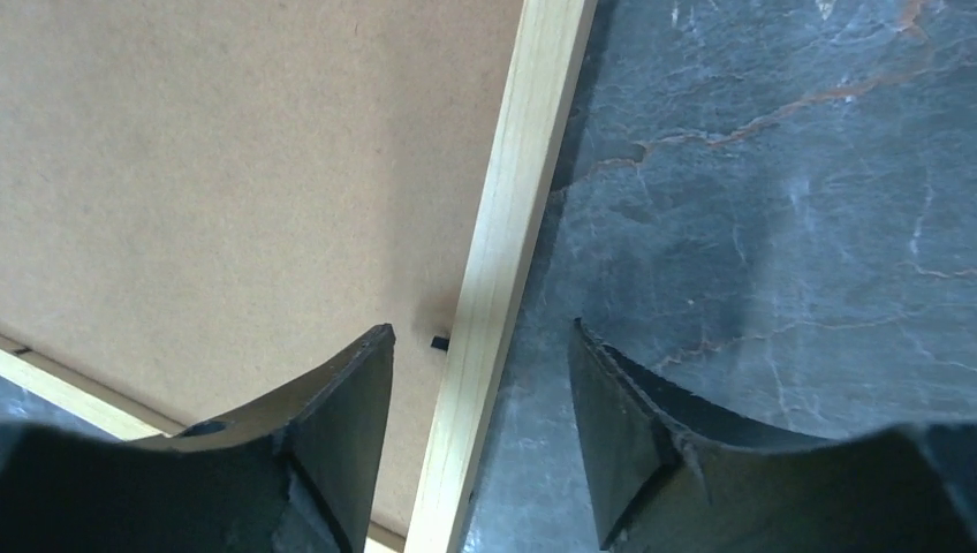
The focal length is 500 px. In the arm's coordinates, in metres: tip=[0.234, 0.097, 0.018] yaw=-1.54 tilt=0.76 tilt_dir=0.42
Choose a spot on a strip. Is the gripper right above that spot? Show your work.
Strip: pixel (510, 248)
Going straight down, the gripper lands at: (482, 332)
Offset right in the image: about 0.009 m
Offset up in the image: about 0.027 m
Image right, in the arm's axes = (cos(yaw), sin(yaw)) = (cos(-1.54), sin(-1.54)) = (0.031, -1.000)
Image up, in the arm's axes = (-sin(yaw), cos(yaw)) = (1.000, 0.031)
Move = offset right * image right + offset up * image up = 0.009 * (0.031, -1.000) + 0.027 * (1.000, 0.031) = (0.027, -0.008) m
Target = tip + move = (0.234, 0.097) + (0.027, -0.008) = (0.261, 0.089) m
Distance to move = sqrt(0.027^2 + (-0.008)^2) = 0.028 m
Lined up (within 0.02 m)? 0.028 >= 0.02, so no
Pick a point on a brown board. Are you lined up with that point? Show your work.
Brown board: pixel (245, 141)
Going straight down, the gripper lands at: (482, 332)
Offset right in the image: about -0.089 m
Offset up in the image: about 0.059 m
Image right, in the arm's axes = (cos(yaw), sin(yaw)) = (cos(-1.54), sin(-1.54)) = (0.031, -1.000)
Image up, in the arm's axes = (-sin(yaw), cos(yaw)) = (1.000, 0.031)
Move = offset right * image right + offset up * image up = -0.089 * (0.031, -1.000) + 0.059 * (1.000, 0.031) = (0.056, 0.091) m
Target = tip + move = (0.234, 0.097) + (0.056, 0.091) = (0.290, 0.188) m
Distance to move = sqrt(0.056^2 + 0.091^2) = 0.107 m
Lined up (within 0.02 m)? 0.107 >= 0.02, so no
